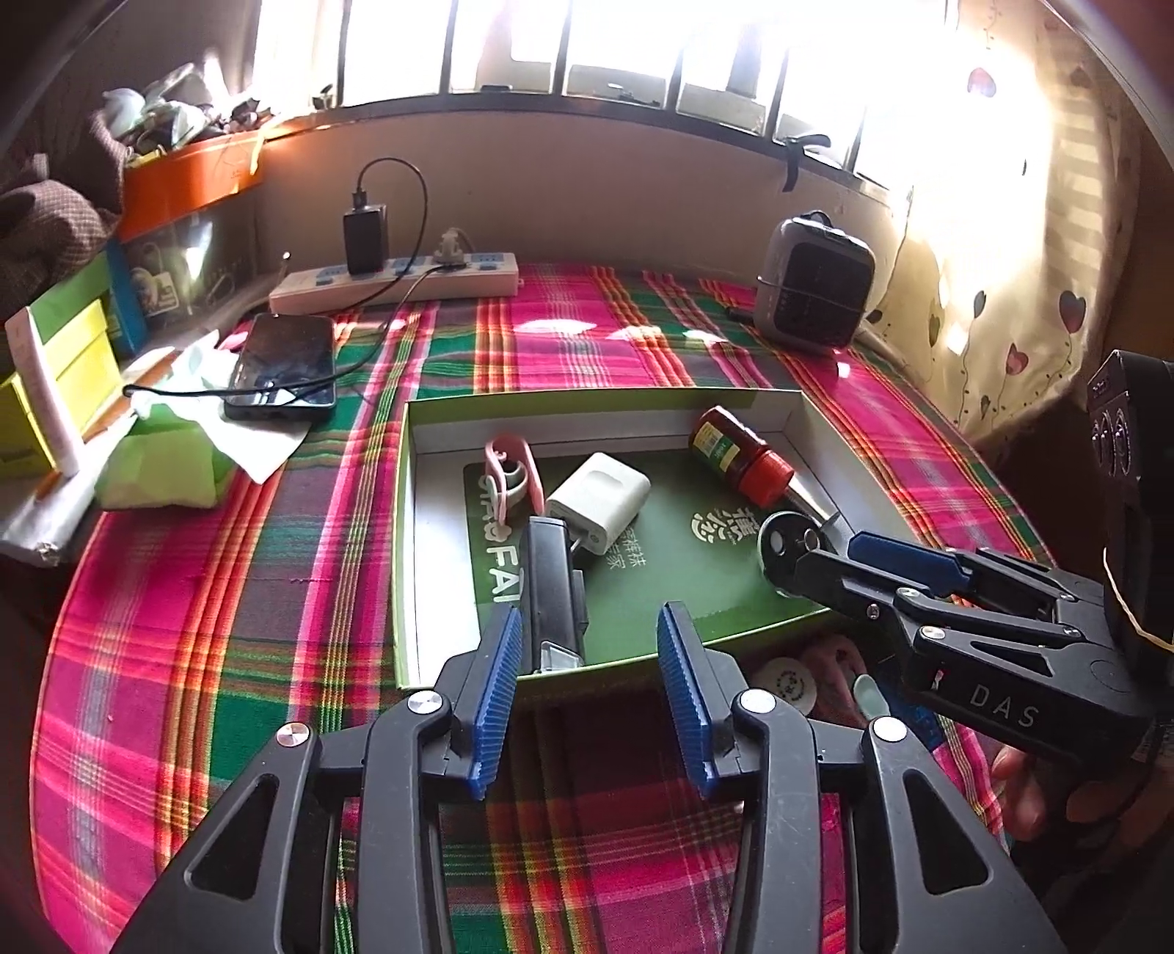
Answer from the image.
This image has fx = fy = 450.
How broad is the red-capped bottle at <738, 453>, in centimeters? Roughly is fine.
3 centimeters
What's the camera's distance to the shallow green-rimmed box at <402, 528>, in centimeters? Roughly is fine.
17 centimeters
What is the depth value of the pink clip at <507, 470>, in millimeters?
221 millimeters
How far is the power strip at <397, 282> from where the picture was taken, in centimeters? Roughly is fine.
36 centimeters
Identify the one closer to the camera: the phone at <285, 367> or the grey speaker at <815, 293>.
the phone
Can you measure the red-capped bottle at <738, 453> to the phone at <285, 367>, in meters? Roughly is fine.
0.29 meters
